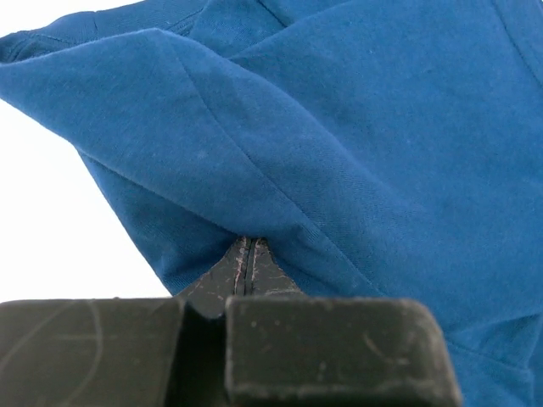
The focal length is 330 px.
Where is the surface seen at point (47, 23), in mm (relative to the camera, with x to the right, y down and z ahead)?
(-112, -95, 170)

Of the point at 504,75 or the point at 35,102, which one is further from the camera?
the point at 504,75

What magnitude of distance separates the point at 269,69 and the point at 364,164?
0.222 feet

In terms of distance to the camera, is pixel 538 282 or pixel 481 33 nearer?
pixel 538 282

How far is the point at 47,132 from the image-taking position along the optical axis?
16.3cm

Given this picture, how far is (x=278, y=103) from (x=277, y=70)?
22 mm

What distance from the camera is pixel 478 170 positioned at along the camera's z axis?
0.177 meters

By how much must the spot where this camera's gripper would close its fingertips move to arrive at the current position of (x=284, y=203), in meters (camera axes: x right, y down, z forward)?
(0.014, -0.018, 0.002)

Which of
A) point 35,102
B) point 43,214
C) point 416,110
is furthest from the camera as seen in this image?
point 416,110

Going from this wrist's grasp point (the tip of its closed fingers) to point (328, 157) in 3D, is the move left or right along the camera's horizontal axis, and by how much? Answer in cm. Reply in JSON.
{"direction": "right", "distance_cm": 3.5}

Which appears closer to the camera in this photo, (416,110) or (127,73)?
(127,73)

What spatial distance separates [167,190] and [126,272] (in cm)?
4.5

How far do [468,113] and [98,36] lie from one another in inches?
7.95

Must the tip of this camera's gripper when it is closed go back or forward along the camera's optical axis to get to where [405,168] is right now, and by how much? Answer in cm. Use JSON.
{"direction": "forward", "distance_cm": 2.1}

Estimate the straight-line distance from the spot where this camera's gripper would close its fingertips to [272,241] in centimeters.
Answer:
0.9

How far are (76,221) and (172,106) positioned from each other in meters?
0.071

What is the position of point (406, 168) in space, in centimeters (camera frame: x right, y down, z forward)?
(7.3, -2.0, 17.0)

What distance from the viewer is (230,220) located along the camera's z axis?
14.7 cm

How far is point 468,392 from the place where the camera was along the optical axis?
0.159 meters

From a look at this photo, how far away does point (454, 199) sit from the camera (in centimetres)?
17.2

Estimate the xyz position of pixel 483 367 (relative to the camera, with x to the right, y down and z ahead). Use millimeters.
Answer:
(109, 81, 165)

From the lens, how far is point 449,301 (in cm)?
15.9

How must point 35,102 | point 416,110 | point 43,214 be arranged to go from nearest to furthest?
point 35,102
point 43,214
point 416,110

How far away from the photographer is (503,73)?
7.42 inches

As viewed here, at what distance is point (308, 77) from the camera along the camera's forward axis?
16.9 cm

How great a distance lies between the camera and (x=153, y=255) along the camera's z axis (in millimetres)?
147

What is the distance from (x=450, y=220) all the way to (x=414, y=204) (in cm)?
2.2
